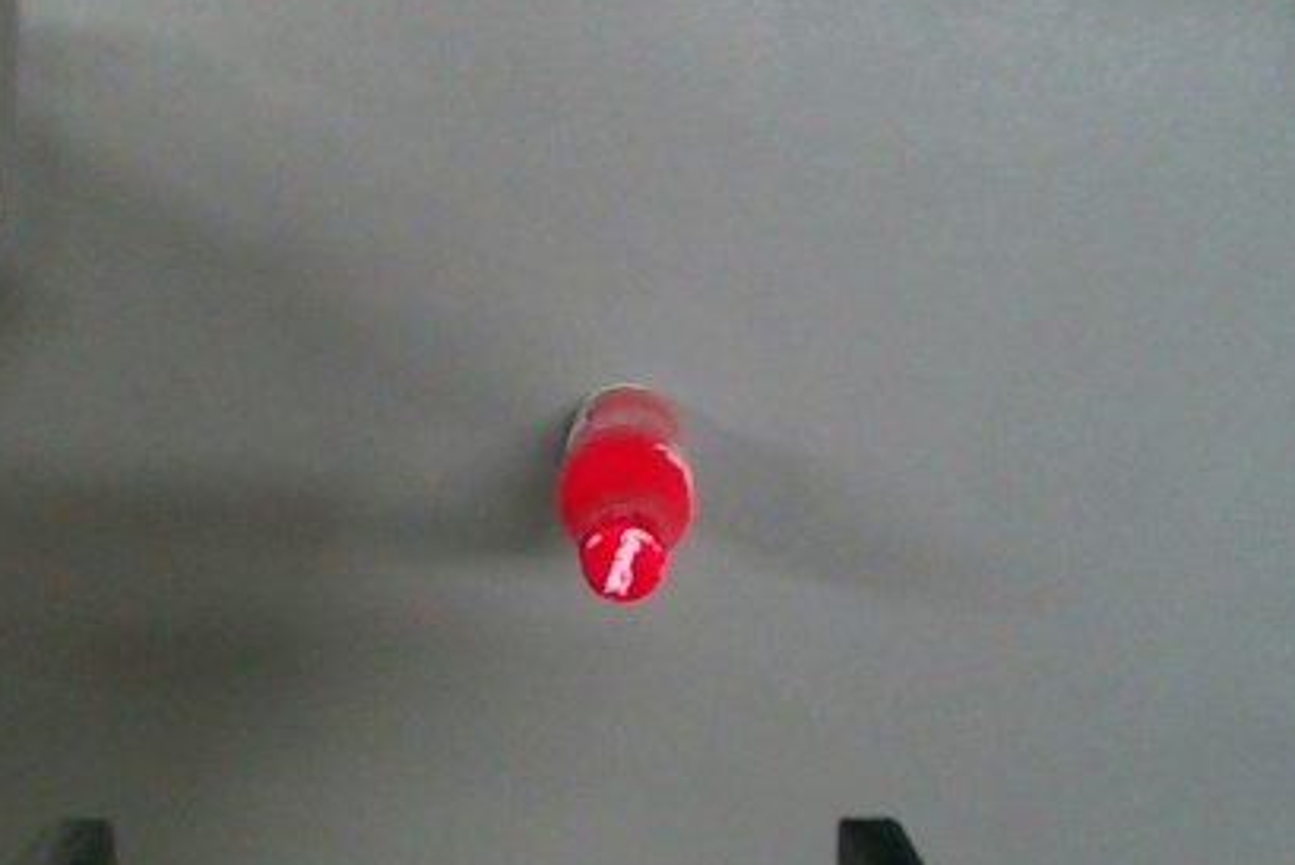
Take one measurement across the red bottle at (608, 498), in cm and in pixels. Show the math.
Physical size: about 5.3 cm
Edges: (557, 512), (691, 476)
Size in the image = sqrt((691 - 557)^2 + (512 - 476)^2) = 139 px
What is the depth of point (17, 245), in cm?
57.5
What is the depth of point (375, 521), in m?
0.59
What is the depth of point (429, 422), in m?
0.58
